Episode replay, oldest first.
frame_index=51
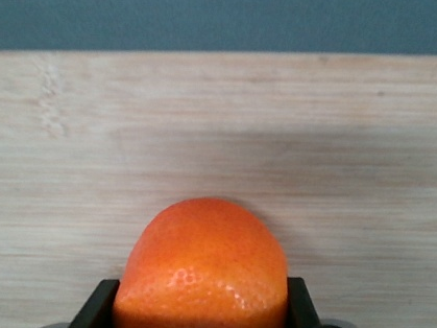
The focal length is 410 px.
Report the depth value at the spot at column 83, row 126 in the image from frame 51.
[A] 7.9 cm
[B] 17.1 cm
B

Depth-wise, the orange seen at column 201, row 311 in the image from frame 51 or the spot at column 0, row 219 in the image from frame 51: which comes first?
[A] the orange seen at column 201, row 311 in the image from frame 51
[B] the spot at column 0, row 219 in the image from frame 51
A

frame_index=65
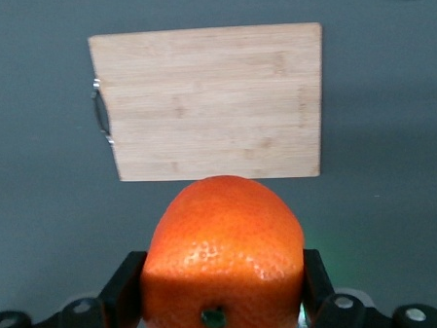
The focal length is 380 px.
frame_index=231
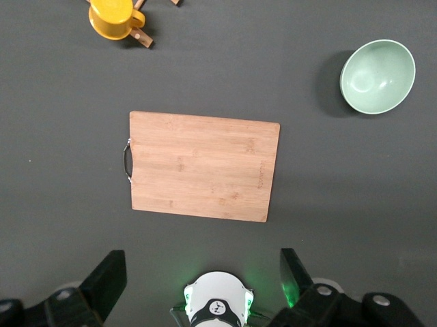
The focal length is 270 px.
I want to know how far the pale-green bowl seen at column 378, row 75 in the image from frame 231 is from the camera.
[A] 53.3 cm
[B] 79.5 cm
A

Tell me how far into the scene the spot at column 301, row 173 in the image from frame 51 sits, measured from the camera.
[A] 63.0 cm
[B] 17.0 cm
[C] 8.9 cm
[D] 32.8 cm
B

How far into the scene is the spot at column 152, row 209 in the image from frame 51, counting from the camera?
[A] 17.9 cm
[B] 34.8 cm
A

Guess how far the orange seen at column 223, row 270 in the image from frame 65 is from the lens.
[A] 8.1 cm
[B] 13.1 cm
B

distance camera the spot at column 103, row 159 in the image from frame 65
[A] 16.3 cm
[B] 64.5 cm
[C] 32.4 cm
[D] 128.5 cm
B

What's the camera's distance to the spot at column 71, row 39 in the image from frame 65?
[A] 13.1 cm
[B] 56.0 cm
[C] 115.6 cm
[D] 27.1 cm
B

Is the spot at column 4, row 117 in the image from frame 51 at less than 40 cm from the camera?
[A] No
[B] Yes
B

